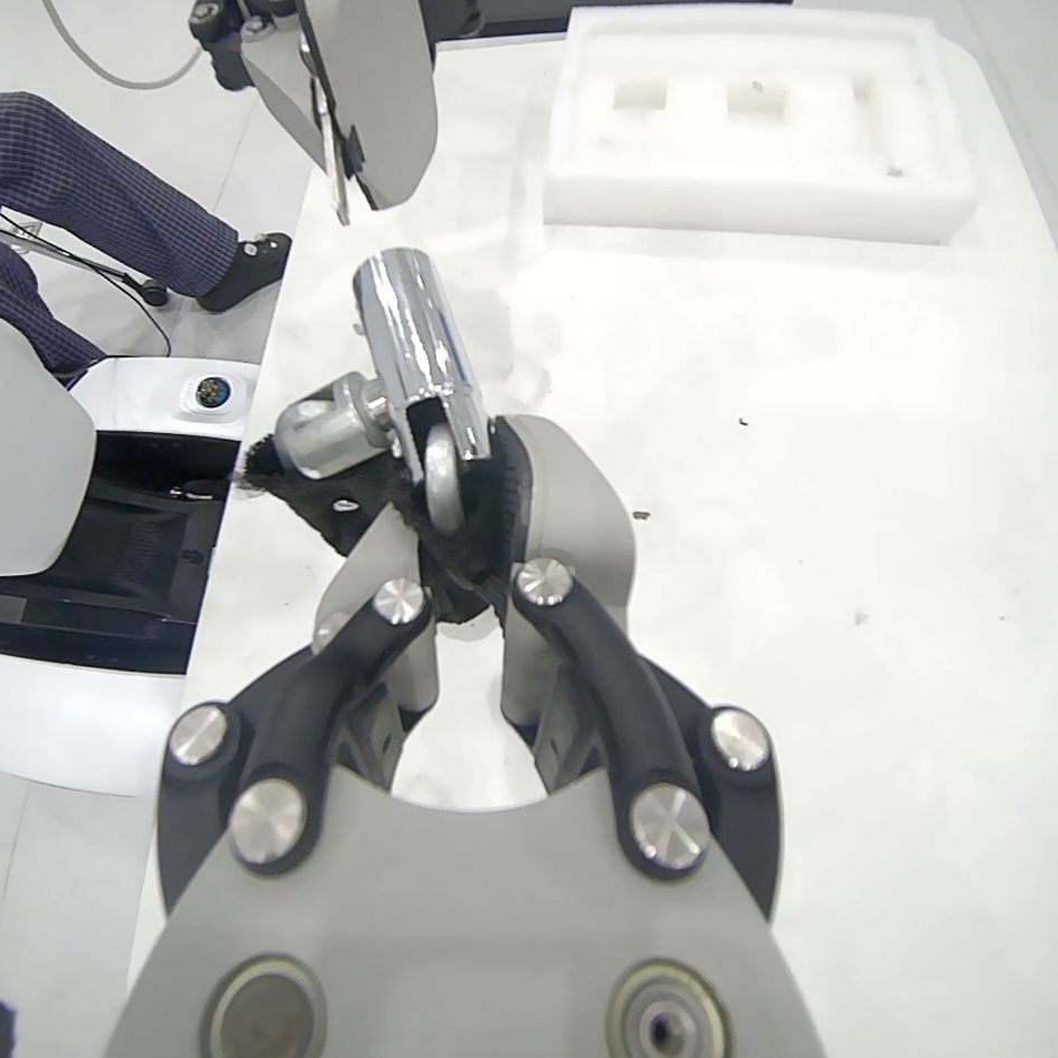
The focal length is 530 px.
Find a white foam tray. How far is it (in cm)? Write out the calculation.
Location: (698, 118)
Endpoints: (553, 108), (961, 130)
Span in the image = √((961 − 553)² + (130 − 108)²) = 409 px
Actual span ≈ 30.2 cm
Depth = focal length × actual span / span in the image = 530 × 30.2 / 409 = 39.1 cm
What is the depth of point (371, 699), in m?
0.077
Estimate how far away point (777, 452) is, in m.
0.335
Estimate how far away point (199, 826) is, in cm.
6.2
